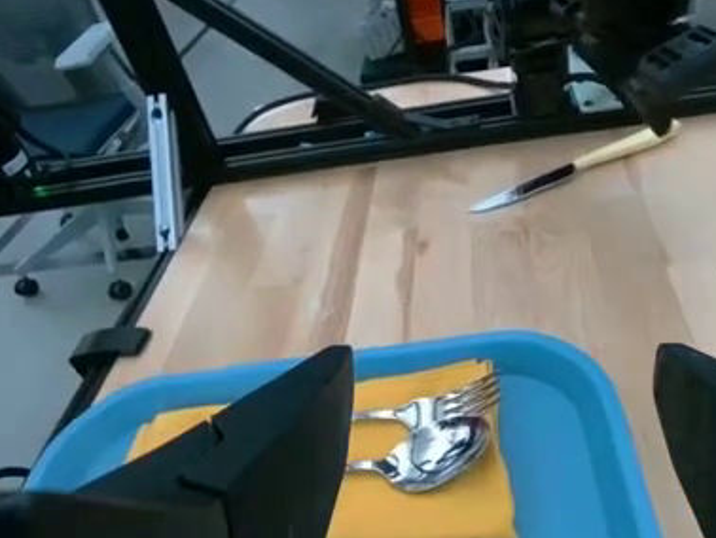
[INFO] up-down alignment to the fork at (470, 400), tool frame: 145 mm down.
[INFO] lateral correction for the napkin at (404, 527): Left.
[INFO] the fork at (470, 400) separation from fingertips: 255 mm.
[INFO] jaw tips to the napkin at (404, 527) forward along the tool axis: 148 mm.
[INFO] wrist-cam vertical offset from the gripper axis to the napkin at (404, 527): 181 mm down.
